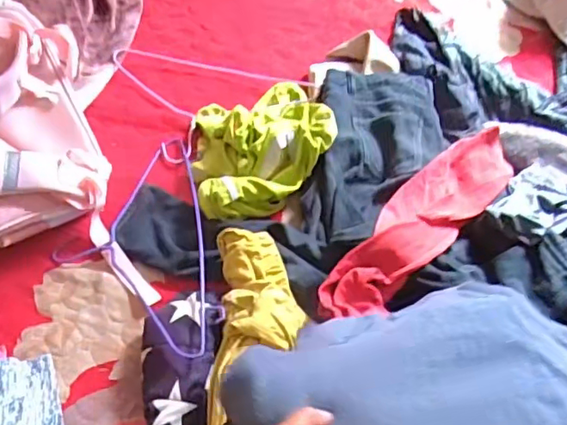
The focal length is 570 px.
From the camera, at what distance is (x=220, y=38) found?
45.26 inches

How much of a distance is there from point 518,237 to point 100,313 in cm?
61.3

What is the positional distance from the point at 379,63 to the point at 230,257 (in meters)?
0.487

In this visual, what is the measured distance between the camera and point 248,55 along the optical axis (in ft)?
3.713

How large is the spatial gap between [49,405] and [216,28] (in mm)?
788

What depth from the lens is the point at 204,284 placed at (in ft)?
2.512

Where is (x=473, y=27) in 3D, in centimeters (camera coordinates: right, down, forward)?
(39.7, -38.6, 121.3)

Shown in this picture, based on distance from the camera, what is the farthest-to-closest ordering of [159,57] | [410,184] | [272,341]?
[159,57] → [410,184] → [272,341]

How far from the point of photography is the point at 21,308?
2.577 ft

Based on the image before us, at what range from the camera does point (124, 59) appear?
3.465 ft

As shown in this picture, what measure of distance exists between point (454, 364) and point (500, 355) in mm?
54

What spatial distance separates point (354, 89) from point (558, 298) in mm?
458

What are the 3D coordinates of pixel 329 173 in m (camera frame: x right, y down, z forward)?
(0.072, -0.061, 0.891)

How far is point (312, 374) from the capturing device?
1.615 feet

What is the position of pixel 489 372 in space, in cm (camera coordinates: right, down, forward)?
(18.2, 14.2, 51.3)

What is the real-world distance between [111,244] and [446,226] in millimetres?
498

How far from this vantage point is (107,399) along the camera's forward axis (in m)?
0.721

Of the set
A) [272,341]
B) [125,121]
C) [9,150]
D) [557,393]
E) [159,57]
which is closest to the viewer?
[557,393]

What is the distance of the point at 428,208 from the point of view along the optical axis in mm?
878

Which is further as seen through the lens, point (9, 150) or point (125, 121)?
point (125, 121)

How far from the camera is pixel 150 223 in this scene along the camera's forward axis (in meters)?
0.875

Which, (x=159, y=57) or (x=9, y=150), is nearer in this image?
(x=9, y=150)

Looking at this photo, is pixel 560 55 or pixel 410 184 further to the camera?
pixel 560 55
